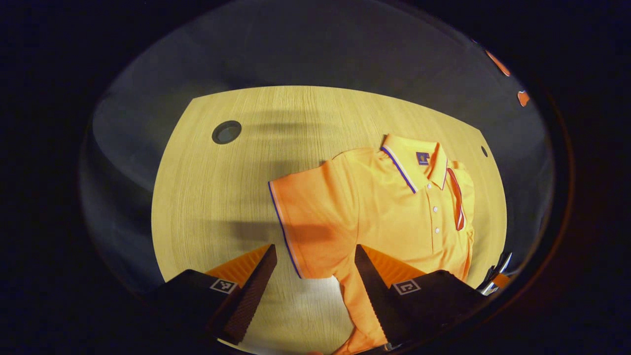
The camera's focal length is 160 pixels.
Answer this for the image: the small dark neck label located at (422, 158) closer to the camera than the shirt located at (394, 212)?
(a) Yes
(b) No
b
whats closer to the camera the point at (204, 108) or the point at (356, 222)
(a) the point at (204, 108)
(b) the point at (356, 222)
b
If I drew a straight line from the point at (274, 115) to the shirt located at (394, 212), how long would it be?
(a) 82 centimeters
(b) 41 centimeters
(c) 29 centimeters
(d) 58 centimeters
c
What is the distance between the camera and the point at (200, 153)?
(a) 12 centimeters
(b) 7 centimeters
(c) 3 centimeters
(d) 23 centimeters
d
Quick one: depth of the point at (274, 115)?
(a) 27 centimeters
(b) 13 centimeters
a
